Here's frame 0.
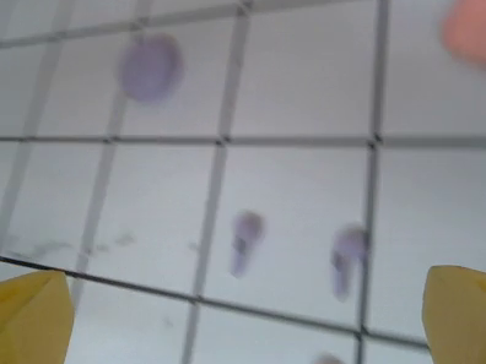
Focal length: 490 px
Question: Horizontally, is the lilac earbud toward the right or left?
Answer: right

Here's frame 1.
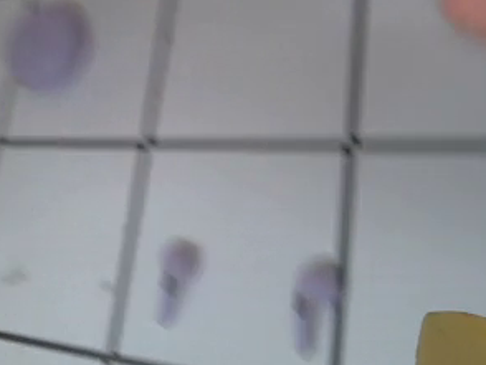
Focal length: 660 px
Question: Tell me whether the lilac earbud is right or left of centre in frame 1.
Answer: right

